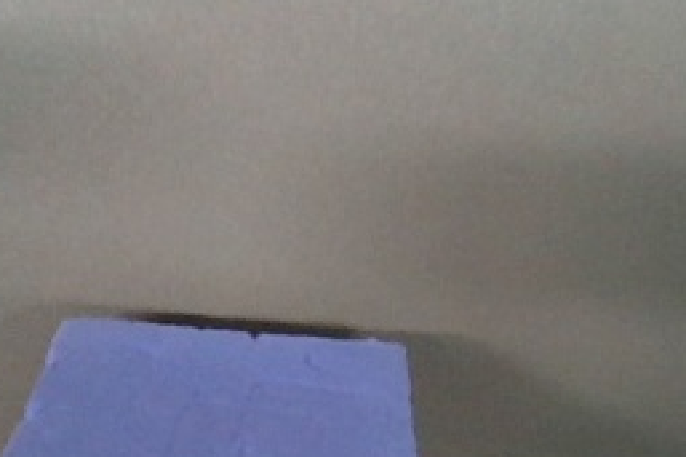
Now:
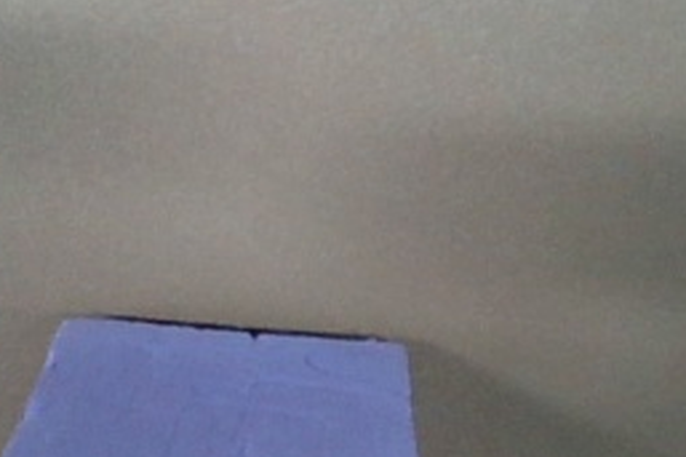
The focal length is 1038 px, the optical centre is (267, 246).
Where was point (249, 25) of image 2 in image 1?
[244, 36]
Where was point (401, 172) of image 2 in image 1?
[396, 182]
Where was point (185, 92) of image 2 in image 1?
[180, 103]
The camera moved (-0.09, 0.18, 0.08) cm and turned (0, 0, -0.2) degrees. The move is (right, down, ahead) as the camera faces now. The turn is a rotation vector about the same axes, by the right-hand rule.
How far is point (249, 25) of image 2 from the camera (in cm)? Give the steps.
Match in image 1: (244, 36)
Lens distortion: small
With the camera's turn undone = (244, 36) rotated by (0, 0, 0.2) degrees = (245, 36)
Parallax in y = 36 − 25 = 11 px
Pixels from centre = 36 − 246 = -210 px
Depth = (focal length × move down − pixels from centre × move ahead) / parallax = (1038 × 0.18 − (-210) × 0.08) / 11 = (186.84 − (-16.8)) / 11 = 203.64 / 11 = 18.5 cm
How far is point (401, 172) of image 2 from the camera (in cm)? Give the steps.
Match in image 1: (396, 182)
Lens distortion: small
With the camera's turn undone = (396, 182) rotated by (0, 0, 0.2) degrees = (396, 182)
Parallax in y = 182 − 172 = 10 px
Pixels from centre = 182 − 246 = -64 px
Depth = (focal length × move down − pixels from centre × move ahead) / parallax = (1038 × 0.18 − (-64) × 0.08) / 10 = (186.84 − (-5.12)) / 10 = 191.96 / 10 = 19.2 cm
